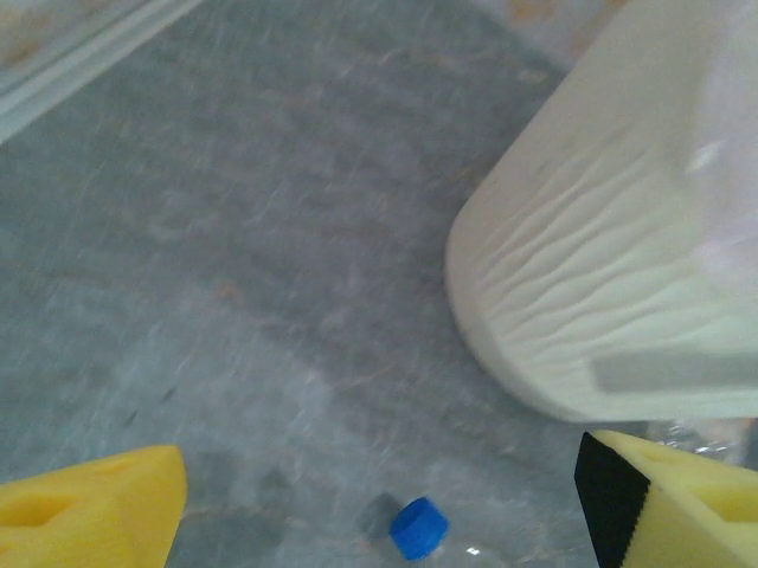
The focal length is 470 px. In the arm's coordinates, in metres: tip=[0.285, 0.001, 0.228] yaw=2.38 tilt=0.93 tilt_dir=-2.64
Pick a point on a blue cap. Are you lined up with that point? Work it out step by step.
Blue cap: at (411, 543)
Where the gripper would land if it went straight down: (251, 481)
Offset right in the picture ≈ 0.083 m
Offset up in the picture ≈ -0.032 m
Picture right, in the arm's axes = (cos(yaw), sin(yaw)) = (cos(2.38), sin(2.38)) = (-0.724, 0.690)
Picture up, in the arm's axes = (-sin(yaw), cos(yaw)) = (-0.690, -0.724)
Move = offset right * picture right + offset up * picture up = 0.083 * (-0.724, 0.690) + (-0.032) * (-0.690, -0.724) = (-0.038, 0.080) m
Target = tip + move = (0.285, 0.001) + (-0.038, 0.080) = (0.247, 0.081) m
Length of the move = sqrt((-0.038)^2 + 0.080^2) = 0.089 m
Lined up (within 0.02 m)? 0.089 >= 0.02, so no
